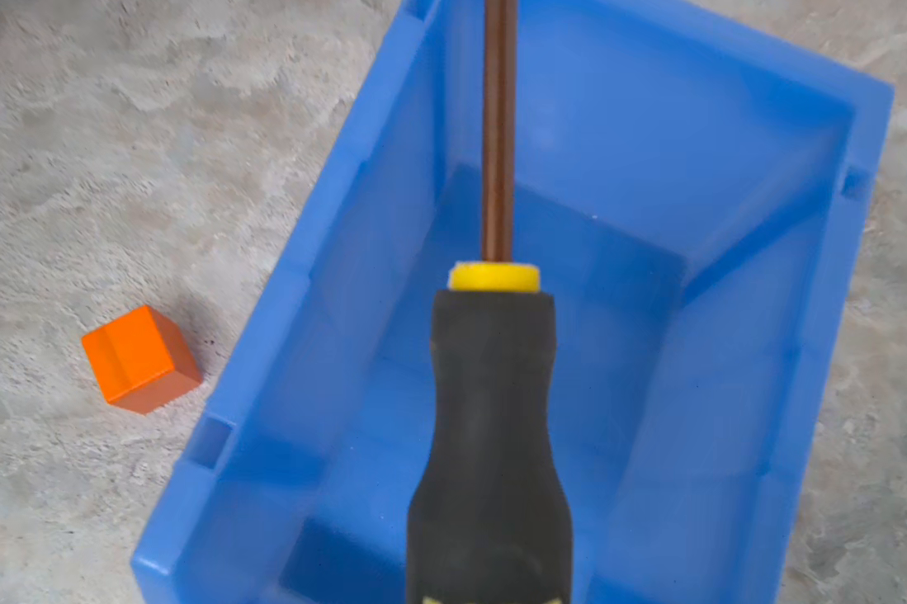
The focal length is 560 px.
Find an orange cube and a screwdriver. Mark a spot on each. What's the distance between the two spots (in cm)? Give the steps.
Orange cube: at (140, 356), depth ~ 22.5 cm
Screwdriver: at (491, 435), depth ~ 7.6 cm
Offset in the image plane ~ 14.0 cm
Depth offset = 22.5 - 7.6 = 14.9 cm
Straight-line distance = sqrt(offset in the image plane**2 + depth offset**2) = sqrt(14.0**2 + 14.9**2) = 20.4 cm
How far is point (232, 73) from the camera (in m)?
0.285
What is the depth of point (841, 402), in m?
0.268
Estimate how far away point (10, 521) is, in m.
0.235
